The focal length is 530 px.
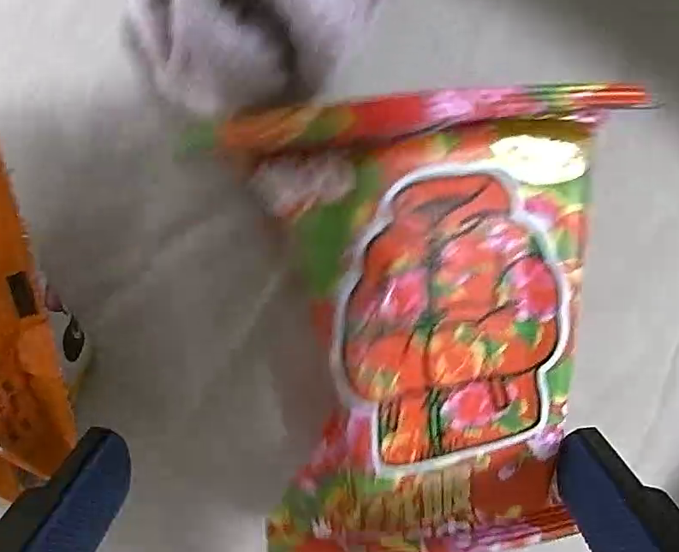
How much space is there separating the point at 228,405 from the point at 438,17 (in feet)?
0.33

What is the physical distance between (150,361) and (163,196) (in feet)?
0.13

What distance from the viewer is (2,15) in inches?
3.91

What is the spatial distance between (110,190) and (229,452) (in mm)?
69

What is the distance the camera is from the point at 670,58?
0.11 meters

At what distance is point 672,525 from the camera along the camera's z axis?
2.62 inches

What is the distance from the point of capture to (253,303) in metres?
0.12

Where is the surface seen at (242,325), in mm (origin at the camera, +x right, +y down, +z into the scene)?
(-22, 11, 117)

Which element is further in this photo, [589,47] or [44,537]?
[589,47]

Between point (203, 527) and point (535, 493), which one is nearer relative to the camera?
point (535, 493)

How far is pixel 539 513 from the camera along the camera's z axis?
0.324 feet

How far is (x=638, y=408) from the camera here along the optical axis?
0.413 ft

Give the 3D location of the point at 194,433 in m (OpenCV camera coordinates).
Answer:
(-0.036, 0.039, 0.123)

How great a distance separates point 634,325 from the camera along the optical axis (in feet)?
0.40

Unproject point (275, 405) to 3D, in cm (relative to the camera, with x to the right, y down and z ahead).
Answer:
(-1.5, 3.1, 12.2)

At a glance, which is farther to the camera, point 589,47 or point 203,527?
point 203,527

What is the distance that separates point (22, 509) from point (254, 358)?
62 millimetres

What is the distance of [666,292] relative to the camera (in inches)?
4.69

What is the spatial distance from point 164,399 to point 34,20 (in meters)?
0.10

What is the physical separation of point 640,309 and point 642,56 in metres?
0.06

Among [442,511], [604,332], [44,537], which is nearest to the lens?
[44,537]

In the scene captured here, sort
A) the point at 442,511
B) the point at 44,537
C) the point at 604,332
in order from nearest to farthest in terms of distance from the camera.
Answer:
1. the point at 44,537
2. the point at 442,511
3. the point at 604,332

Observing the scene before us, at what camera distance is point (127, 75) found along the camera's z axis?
104mm
